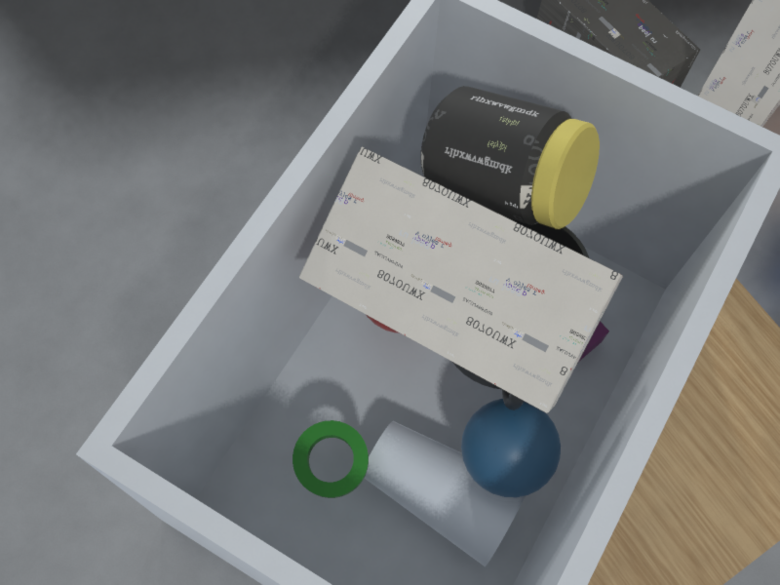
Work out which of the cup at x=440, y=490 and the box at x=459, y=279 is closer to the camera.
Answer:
the box
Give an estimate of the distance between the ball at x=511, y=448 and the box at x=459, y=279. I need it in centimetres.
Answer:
12.6cm
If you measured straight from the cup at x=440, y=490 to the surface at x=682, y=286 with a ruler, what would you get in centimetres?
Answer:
22.4cm
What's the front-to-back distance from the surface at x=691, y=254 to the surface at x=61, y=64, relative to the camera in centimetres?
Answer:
13.7cm
